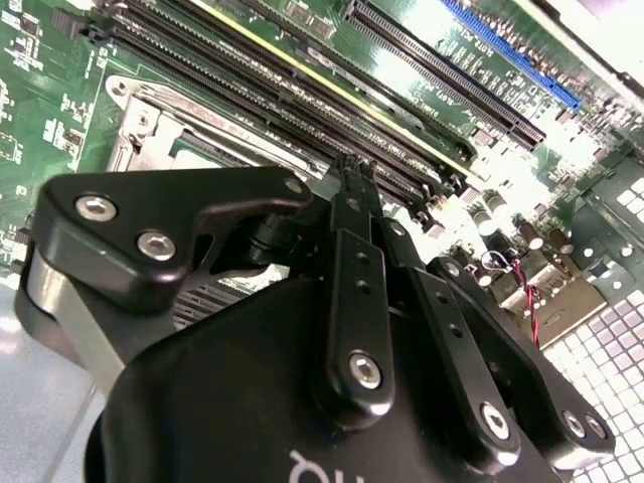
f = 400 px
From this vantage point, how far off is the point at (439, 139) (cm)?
Depth: 15.9cm.
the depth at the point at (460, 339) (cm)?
8.7cm.
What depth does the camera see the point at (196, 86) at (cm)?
Estimated at 14.5cm.
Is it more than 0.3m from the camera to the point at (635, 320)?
No.
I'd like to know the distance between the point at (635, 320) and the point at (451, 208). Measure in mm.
The distance is about 85mm.
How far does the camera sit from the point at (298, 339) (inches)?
Close to 3.0in.
